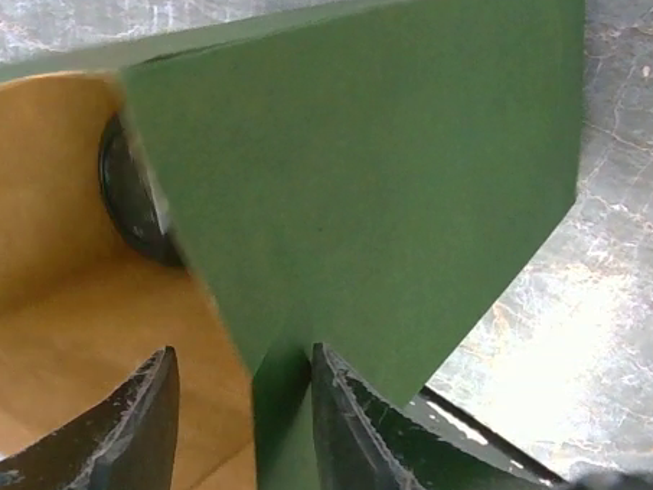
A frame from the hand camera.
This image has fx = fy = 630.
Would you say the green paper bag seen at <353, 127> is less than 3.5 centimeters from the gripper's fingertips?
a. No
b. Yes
a. No
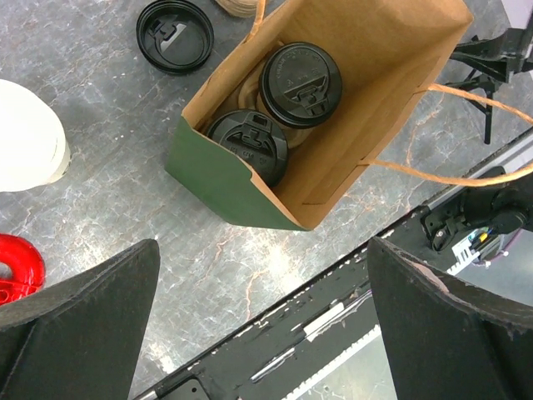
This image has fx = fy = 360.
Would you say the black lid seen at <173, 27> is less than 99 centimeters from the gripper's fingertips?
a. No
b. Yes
b. Yes
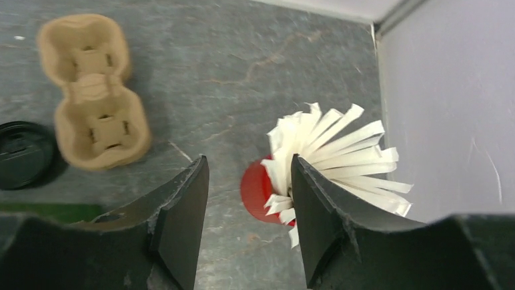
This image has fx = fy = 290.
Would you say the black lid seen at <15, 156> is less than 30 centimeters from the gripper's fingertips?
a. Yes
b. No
b. No
